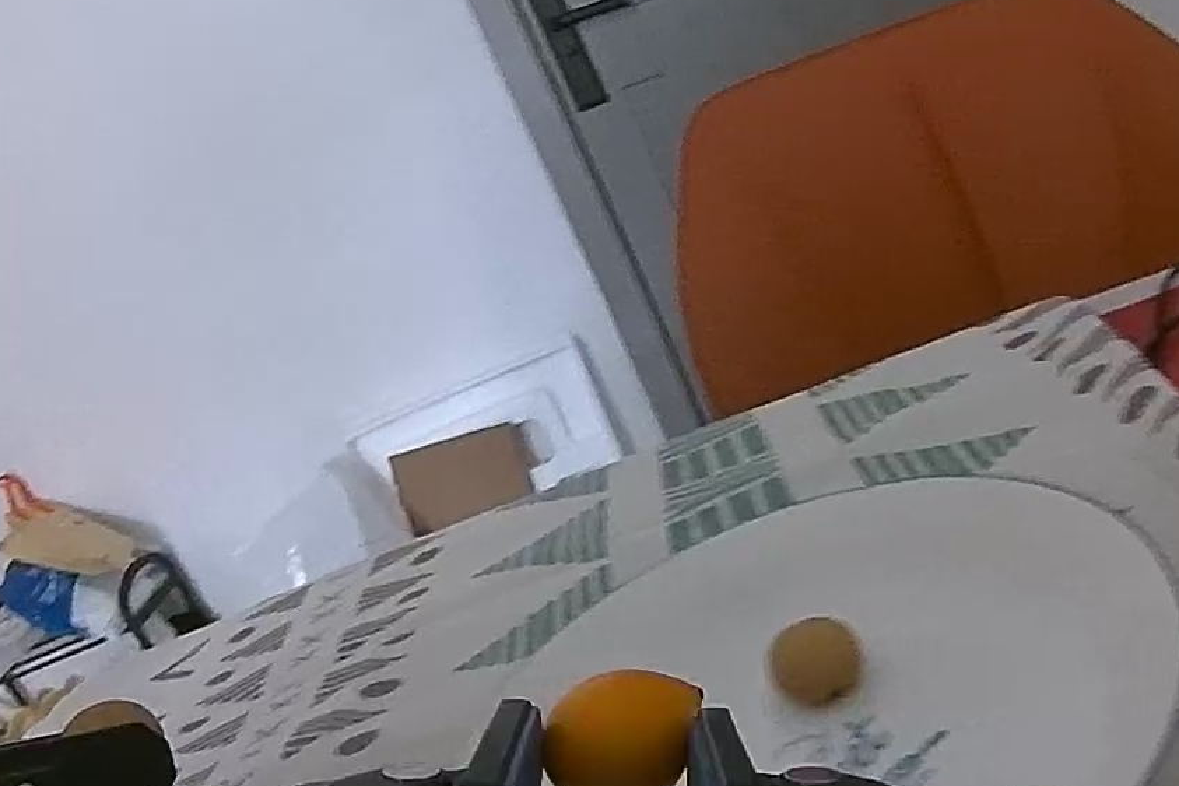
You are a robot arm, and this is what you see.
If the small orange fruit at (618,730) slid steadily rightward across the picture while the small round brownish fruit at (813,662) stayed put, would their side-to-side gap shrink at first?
yes
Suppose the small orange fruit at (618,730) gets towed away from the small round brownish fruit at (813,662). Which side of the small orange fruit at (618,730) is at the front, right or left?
left
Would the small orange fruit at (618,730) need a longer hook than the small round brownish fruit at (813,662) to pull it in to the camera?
no
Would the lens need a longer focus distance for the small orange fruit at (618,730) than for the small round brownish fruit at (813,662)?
no
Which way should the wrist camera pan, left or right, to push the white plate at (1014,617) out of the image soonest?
left
